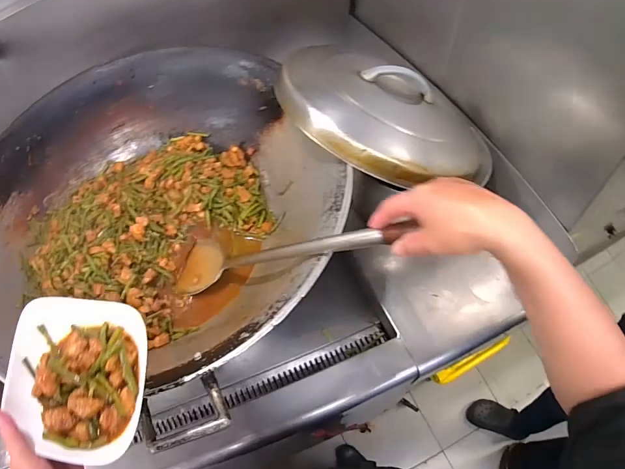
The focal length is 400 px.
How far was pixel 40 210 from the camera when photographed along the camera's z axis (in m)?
0.677

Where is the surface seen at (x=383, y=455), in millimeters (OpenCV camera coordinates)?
(261, 822, 1316)

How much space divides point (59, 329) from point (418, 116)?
0.610 m

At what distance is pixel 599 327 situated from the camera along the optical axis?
267 mm

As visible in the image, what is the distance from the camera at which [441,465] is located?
1.283 m

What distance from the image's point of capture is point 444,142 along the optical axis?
0.647 m

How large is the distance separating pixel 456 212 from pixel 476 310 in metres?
0.494

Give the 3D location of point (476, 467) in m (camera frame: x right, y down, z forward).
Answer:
(0.630, 0.883, 1.253)

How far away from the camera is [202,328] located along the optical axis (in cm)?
57.0

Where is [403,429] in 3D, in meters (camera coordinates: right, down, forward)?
(0.343, 0.736, 1.363)

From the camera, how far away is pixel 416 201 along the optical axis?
35.9cm

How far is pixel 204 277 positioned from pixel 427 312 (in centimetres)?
42.2

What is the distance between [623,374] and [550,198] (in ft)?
1.646

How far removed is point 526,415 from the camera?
4.231 feet

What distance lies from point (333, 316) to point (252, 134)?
1.308 ft

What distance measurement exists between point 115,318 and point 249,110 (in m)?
0.543

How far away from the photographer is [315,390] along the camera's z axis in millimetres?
659

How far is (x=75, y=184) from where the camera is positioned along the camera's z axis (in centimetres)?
73.3
